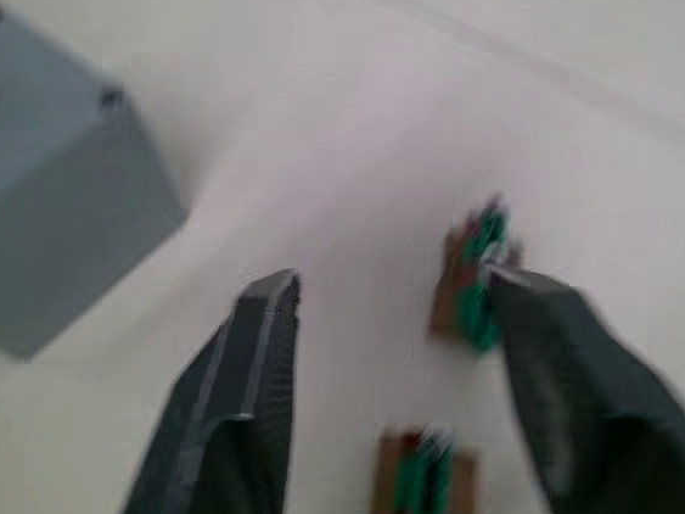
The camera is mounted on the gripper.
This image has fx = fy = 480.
Q1. Work out whether the surface at (224, 149) or the surface at (359, 491) is the more distant one.
a: the surface at (359, 491)
b: the surface at (224, 149)
A1. b

Q2. Estimate how far from the lens the surface at (545, 297) is.
a: 40 millimetres
b: 79 millimetres
c: 10 millimetres
d: 20 millimetres
A2. b

Q3. closer one? the surface at (116, 123) / the surface at (408, 318)
a: the surface at (116, 123)
b: the surface at (408, 318)
A3. a

Q4. Which is the more faraway one, the surface at (447, 212) or the surface at (399, 340)?
a: the surface at (399, 340)
b: the surface at (447, 212)
A4. b

